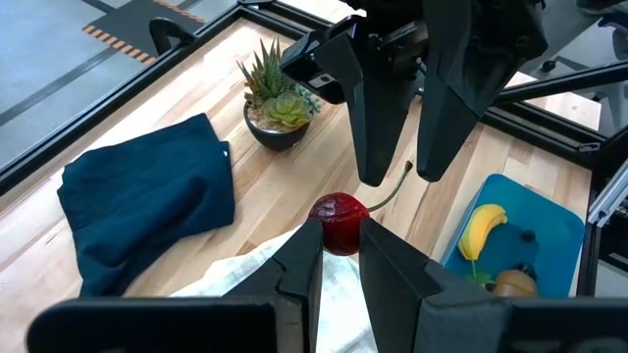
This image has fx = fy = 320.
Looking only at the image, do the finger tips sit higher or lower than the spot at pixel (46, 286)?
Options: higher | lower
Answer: higher
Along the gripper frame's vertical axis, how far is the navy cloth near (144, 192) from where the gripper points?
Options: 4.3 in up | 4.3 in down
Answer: 4.3 in down
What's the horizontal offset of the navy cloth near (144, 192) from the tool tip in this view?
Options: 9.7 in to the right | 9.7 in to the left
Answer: 9.7 in to the left
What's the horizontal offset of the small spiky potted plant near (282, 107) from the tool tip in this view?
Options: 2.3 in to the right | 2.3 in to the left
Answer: 2.3 in to the left
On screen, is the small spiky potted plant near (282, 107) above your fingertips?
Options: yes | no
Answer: yes
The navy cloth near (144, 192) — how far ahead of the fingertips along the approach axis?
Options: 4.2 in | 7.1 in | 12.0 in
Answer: 12.0 in
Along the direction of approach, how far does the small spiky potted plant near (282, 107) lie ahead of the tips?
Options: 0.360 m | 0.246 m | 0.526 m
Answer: 0.360 m
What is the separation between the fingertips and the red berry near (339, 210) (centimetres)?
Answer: 0.9 cm
